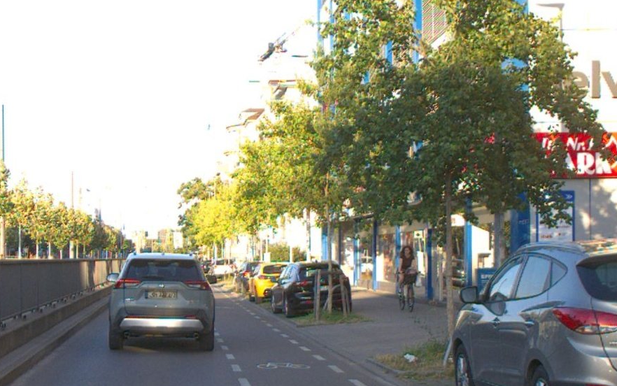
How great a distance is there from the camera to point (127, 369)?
16.2m

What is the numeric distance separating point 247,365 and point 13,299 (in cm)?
407

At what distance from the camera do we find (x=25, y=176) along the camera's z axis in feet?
233

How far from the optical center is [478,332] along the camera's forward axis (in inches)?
454

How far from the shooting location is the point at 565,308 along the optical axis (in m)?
9.28

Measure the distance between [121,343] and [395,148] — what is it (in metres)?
6.22

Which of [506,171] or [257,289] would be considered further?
[257,289]

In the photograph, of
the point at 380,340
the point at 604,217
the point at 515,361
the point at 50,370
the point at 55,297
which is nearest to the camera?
the point at 515,361

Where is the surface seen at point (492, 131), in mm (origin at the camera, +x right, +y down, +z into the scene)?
(2461, -776, 15672)

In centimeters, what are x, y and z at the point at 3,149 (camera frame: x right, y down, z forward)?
(-1776, -246, 6471)

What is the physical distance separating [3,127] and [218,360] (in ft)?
165

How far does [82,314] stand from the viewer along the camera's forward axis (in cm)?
2852

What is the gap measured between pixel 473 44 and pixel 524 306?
653 cm

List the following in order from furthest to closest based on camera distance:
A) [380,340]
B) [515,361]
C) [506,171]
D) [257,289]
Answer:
[257,289] → [380,340] → [506,171] → [515,361]

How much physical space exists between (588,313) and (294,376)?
7171 millimetres

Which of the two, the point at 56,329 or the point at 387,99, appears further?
the point at 56,329

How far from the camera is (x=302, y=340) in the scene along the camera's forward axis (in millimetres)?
23450

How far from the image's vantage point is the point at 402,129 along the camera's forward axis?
16.3 metres

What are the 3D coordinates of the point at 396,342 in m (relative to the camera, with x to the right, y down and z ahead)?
(1.61, 2.61, 20.74)

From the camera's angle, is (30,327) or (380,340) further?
(380,340)

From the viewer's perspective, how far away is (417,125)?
52.3 feet

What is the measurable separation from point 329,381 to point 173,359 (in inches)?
147

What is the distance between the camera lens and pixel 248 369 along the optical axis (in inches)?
658
